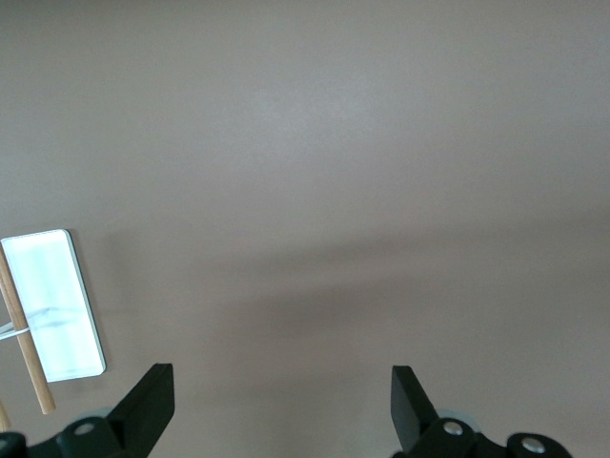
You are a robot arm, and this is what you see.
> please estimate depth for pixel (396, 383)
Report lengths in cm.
The camera is 14 cm from pixel (396, 383).
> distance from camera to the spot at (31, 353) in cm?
50 cm, roughly.
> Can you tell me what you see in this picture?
Two black gripper fingers reach in from the bottom in front of a mostly empty greyish-brown surface, with a bright white rounded rectangle and a wooden rod at the left edge.
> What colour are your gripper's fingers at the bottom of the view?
My gripper's fingers are black.
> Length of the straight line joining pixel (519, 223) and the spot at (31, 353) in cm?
~71 cm
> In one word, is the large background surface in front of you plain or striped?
Plain
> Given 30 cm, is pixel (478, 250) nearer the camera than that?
no
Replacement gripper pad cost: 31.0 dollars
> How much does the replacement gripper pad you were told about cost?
The replacement gripper pad costs 31.0 dollars.
